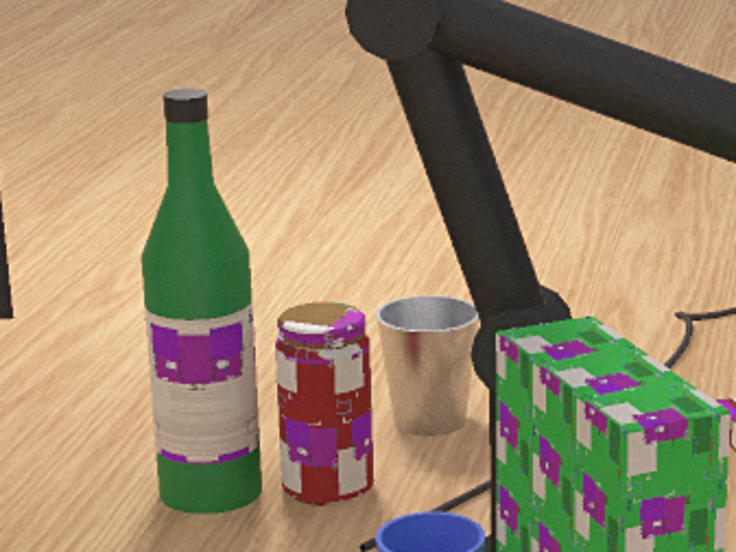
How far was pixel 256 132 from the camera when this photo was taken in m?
2.381

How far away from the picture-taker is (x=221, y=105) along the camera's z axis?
2.511m

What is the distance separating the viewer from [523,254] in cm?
115.0

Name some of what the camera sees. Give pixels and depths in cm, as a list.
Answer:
- bottle (199, 330): 132.3 cm

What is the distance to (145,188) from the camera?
215.7 centimetres

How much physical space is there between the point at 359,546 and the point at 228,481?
0.377ft

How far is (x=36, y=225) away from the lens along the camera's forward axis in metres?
2.035

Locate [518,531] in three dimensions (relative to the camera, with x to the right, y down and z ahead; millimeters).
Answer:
(86, 146, 1074)

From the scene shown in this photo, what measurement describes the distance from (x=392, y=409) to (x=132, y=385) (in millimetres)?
240

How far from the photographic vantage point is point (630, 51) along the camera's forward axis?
107.6 centimetres

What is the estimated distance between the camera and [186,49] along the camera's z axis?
2.840 meters

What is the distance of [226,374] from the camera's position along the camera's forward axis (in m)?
1.340

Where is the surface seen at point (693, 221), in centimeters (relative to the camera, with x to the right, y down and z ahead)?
(34.6, -5.8, 199.5)
